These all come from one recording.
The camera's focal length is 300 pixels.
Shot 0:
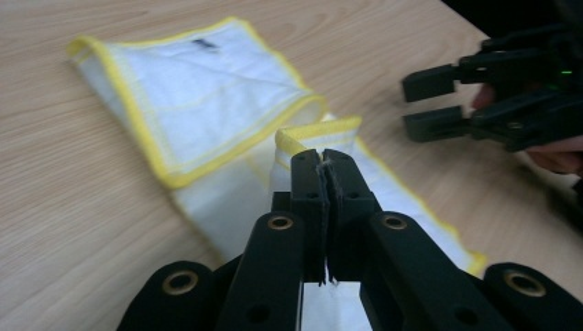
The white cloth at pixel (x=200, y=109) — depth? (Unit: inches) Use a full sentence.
Measured from the camera, the white cloth at pixel (x=200, y=109) is 7in away.
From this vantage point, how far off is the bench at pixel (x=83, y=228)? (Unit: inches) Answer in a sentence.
The distance from the camera to the bench at pixel (x=83, y=228) comes out to 6in.
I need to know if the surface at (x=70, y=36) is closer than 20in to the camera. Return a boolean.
True
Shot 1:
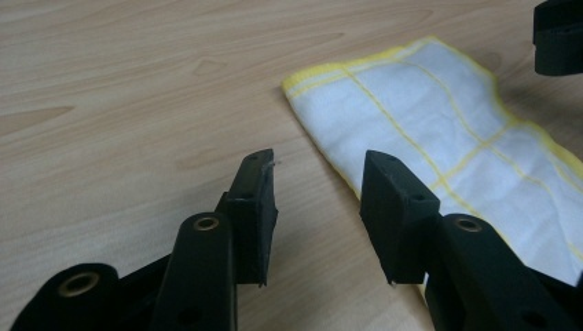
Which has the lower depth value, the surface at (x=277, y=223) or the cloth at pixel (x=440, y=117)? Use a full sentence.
Depth-wise, of the surface at (x=277, y=223) and the cloth at pixel (x=440, y=117), the nearer is the surface at (x=277, y=223).
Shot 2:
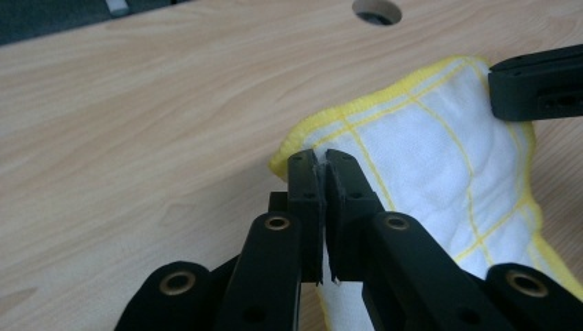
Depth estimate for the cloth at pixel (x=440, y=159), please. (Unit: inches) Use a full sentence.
The z-distance from the camera to the cloth at pixel (x=440, y=159) is 4in.
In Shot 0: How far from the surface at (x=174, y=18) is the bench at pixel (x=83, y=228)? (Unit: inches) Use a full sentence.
The actual distance between the bench at pixel (x=83, y=228) and the surface at (x=174, y=18) is close to 7in.
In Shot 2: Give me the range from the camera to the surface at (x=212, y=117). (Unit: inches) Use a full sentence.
Seen from the camera, the surface at (x=212, y=117) lies at a depth of 8in.
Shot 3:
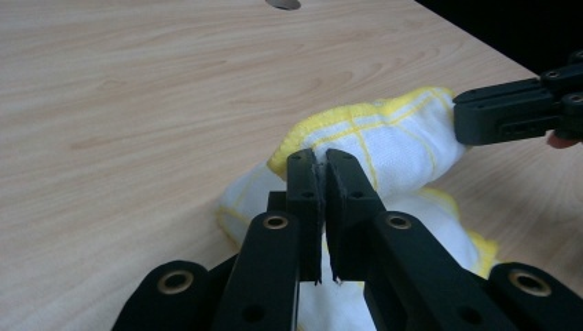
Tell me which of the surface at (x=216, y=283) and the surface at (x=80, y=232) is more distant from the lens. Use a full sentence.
As for the surface at (x=216, y=283) and the surface at (x=80, y=232), the farther away is the surface at (x=80, y=232).
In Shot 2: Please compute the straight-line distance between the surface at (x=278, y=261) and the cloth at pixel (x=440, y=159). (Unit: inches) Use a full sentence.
The vector from the surface at (x=278, y=261) to the cloth at pixel (x=440, y=159) has a length of 3in.
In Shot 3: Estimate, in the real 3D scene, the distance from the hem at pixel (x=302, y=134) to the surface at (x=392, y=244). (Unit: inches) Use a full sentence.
The distance from the hem at pixel (x=302, y=134) to the surface at (x=392, y=244) is 2in.
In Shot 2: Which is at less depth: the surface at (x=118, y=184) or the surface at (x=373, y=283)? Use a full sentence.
Weighing the surface at (x=118, y=184) against the surface at (x=373, y=283) for camera distance, the nearer is the surface at (x=373, y=283).
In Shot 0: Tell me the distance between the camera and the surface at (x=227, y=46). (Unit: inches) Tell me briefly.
From the lens, the surface at (x=227, y=46) is about 10in away.
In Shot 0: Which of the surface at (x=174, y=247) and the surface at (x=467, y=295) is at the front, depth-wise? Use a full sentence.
The nearer to the camera, of the surface at (x=174, y=247) and the surface at (x=467, y=295), is the surface at (x=467, y=295).
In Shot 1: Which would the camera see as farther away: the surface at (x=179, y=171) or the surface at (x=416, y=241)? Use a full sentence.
Between the surface at (x=179, y=171) and the surface at (x=416, y=241), the more distant from the lens is the surface at (x=179, y=171).
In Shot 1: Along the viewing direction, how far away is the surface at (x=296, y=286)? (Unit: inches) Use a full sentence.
Seen from the camera, the surface at (x=296, y=286) lies at a depth of 5in.
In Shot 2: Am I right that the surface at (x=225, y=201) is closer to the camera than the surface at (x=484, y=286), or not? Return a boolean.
False
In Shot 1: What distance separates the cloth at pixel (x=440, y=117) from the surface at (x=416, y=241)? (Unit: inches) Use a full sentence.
The straight-line distance between the cloth at pixel (x=440, y=117) and the surface at (x=416, y=241) is 5in.
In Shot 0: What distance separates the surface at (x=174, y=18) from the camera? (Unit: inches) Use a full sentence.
The camera sees the surface at (x=174, y=18) at a depth of 10in.
